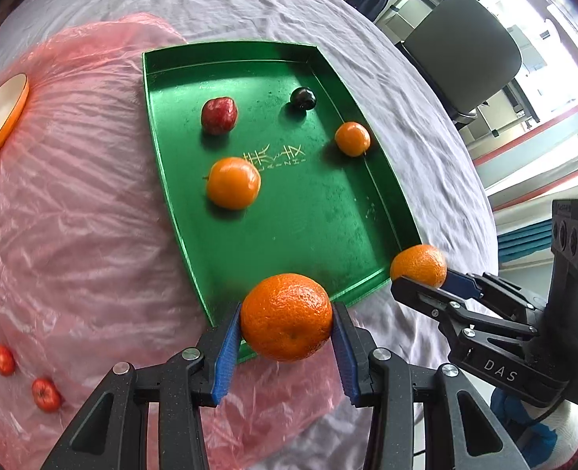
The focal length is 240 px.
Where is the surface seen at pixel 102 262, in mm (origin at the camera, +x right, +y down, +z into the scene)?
(-141, 19, 141)

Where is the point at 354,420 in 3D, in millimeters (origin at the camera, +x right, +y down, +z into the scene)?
(69, 190, 186)

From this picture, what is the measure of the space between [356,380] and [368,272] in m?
0.18

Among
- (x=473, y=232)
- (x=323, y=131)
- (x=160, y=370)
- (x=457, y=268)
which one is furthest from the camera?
(x=473, y=232)

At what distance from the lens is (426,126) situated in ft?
1.06

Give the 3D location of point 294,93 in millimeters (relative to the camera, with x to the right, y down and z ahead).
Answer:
(6, -153, 227)

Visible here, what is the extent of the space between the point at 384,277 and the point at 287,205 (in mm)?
113

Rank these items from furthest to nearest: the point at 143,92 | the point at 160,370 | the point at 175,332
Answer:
1. the point at 143,92
2. the point at 175,332
3. the point at 160,370

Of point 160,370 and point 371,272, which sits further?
point 371,272

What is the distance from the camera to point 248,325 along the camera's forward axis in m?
0.10

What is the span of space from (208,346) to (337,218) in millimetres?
180

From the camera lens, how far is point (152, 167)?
173mm

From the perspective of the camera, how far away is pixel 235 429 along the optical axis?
5.64 inches

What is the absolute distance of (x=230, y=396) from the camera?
153mm

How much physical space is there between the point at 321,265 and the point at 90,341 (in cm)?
20.8

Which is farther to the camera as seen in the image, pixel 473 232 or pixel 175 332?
pixel 473 232

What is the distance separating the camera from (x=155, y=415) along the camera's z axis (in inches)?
4.80

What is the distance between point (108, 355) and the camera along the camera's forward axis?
0.414 feet

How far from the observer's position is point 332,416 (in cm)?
18.0

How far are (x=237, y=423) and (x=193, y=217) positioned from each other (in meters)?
0.17

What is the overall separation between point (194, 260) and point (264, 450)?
0.18 meters

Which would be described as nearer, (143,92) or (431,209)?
(143,92)

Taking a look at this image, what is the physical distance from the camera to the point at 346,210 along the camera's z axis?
23.6 centimetres
